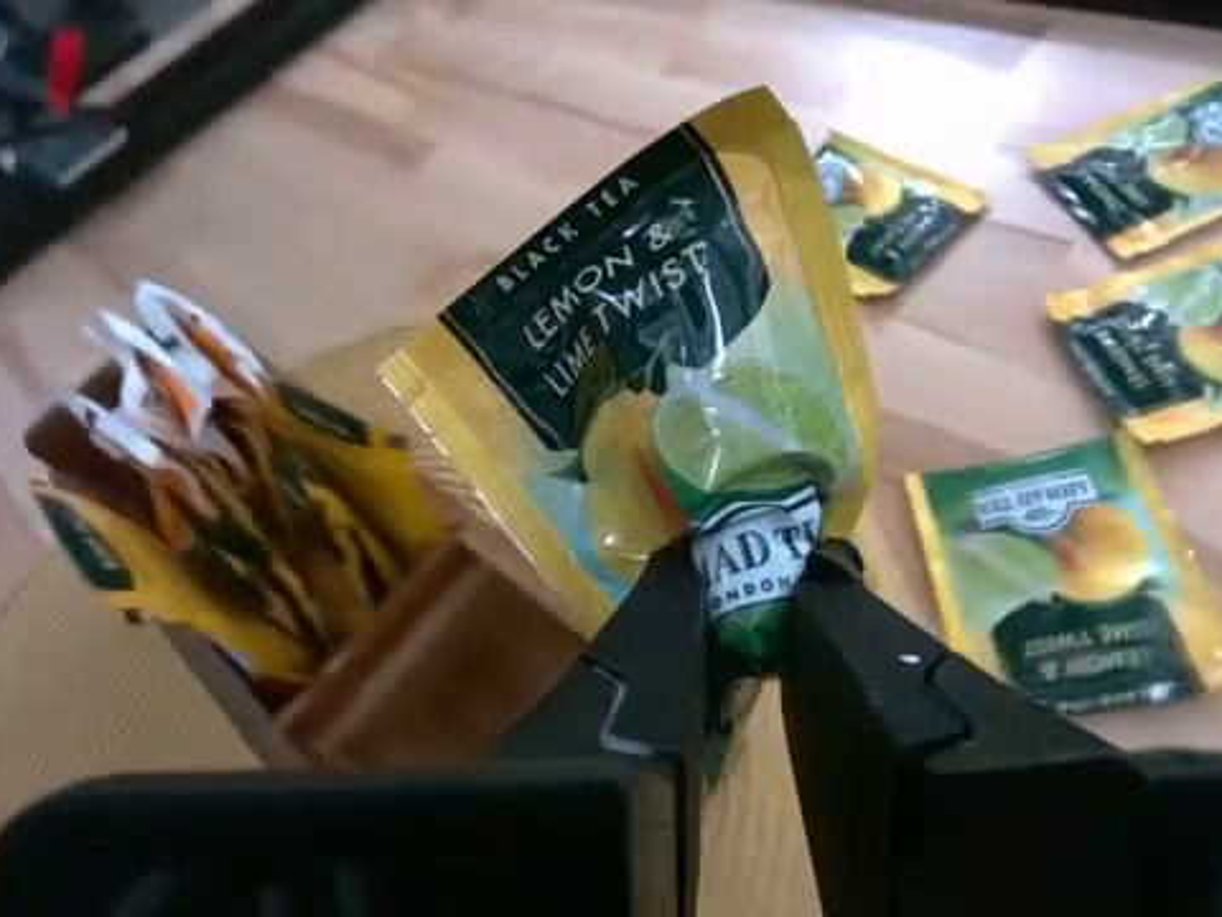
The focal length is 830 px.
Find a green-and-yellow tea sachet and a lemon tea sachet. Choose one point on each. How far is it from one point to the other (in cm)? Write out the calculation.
Green-and-yellow tea sachet: at (1073, 589), depth ≈ 21.4 cm
Lemon tea sachet: at (1215, 334), depth ≈ 24.3 cm
Gap in the image plane ≈ 9.1 cm
Depth gap = 24.3 - 21.4 = 2.9 cm
Straight-line distance = sqrt(gap in the image plane^2 + depth gap^2) = sqrt(9.1^2 + 2.9^2) = 9.6 cm
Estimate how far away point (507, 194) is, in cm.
39.6
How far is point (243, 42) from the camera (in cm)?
55.9
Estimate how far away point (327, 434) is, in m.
0.219
